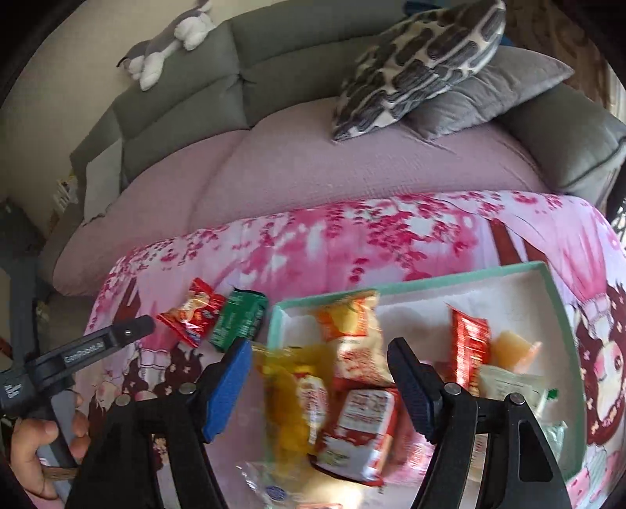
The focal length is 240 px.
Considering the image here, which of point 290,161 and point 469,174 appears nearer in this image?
point 469,174

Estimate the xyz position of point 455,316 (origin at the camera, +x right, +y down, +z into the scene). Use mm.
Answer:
(113, 33, 174)

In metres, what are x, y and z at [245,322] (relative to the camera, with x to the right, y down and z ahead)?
(-0.074, 0.048, 0.238)

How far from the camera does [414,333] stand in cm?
20.5

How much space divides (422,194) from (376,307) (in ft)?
0.600

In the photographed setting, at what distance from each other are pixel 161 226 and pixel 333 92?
2.138ft

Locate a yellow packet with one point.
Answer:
(290,392)

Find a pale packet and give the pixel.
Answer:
[509, 388]

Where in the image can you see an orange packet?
(348,321)

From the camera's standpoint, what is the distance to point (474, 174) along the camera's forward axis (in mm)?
291

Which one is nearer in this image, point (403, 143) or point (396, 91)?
point (396, 91)

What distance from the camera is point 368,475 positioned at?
105 mm

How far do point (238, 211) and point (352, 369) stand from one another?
13.20 inches

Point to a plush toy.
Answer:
(168, 43)

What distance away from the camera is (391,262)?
0.823 ft

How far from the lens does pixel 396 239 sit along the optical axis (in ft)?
0.862

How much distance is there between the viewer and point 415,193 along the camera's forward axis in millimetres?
305

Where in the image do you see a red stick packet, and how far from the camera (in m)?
[470, 345], 0.160 m

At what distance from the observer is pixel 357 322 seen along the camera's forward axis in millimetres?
189

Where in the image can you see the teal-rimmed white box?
(556, 298)

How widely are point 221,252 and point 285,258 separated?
0.110 metres

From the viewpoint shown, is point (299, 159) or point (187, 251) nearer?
point (187, 251)

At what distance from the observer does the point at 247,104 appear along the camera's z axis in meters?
0.694
